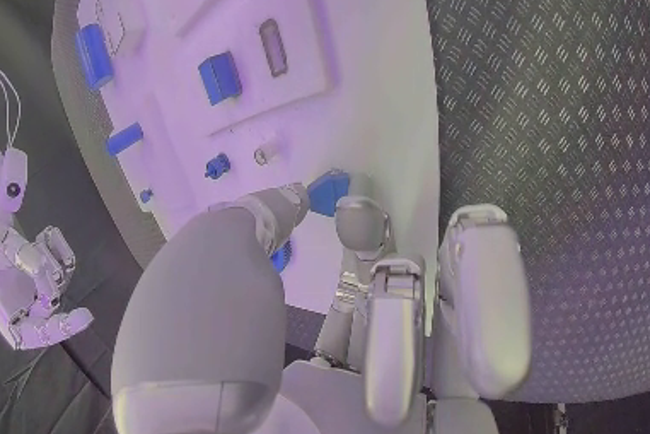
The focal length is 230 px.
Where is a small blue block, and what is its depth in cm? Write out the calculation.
Position in the image: (219, 76)
Edges: (213, 58), (227, 98)
Size in pixels = √((227 − 213)² + (98 − 58)²) = 42 px
Actual size ≈ 2.1 cm
Depth = focal length × actual size ÷ size in pixels = 230 × 2.1 ÷ 42 = 11.5 cm
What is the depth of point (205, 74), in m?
0.109
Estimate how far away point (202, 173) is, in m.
0.186
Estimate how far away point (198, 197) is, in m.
0.204
